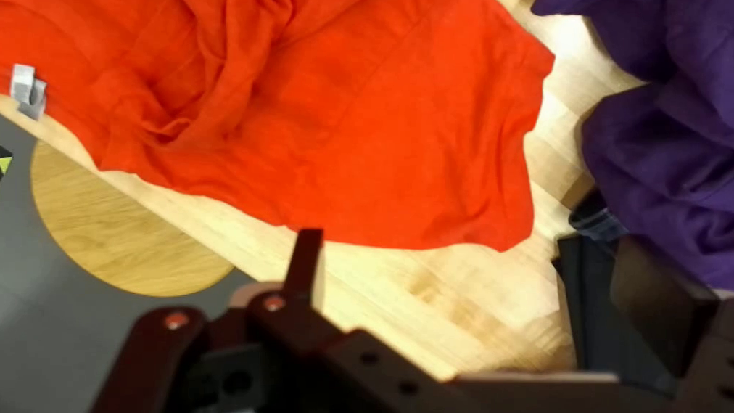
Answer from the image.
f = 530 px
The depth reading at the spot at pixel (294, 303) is 115 millimeters.
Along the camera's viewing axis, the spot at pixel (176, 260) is 822 millimeters out.
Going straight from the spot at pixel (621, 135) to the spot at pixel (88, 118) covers 363 millimeters.
